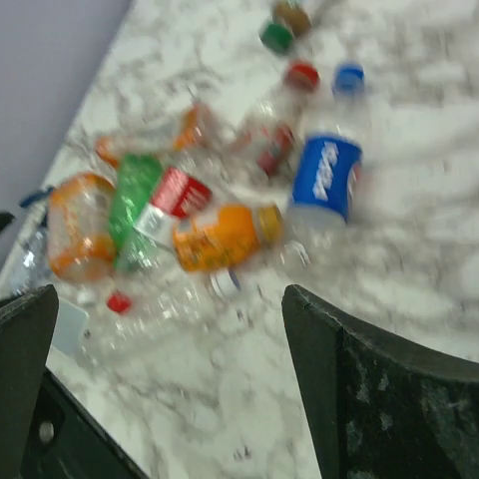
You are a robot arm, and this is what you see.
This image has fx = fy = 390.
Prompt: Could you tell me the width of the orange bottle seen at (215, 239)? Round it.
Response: 6cm

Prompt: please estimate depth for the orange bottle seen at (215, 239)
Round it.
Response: 41cm

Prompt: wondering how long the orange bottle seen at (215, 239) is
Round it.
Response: 11cm

